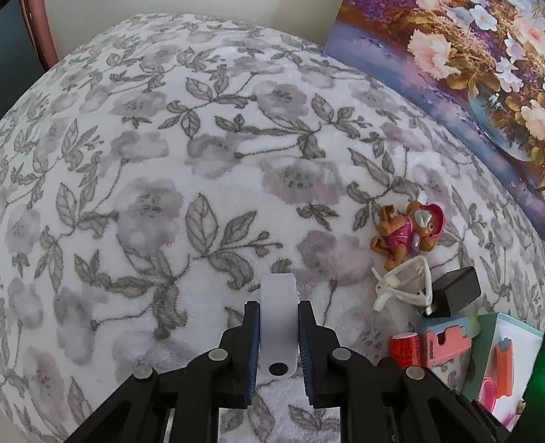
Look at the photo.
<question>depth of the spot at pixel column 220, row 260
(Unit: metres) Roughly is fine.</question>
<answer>Approximately 0.18 m.</answer>
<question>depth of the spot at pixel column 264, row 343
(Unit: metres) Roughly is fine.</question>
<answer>Approximately 0.11 m.</answer>
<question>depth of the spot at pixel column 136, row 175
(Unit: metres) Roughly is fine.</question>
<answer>Approximately 0.20 m.</answer>
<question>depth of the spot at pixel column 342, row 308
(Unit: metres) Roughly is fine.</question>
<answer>Approximately 0.18 m.</answer>
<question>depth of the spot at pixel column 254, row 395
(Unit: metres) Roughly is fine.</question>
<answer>Approximately 0.14 m.</answer>
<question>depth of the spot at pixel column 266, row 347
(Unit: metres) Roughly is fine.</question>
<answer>Approximately 0.11 m.</answer>
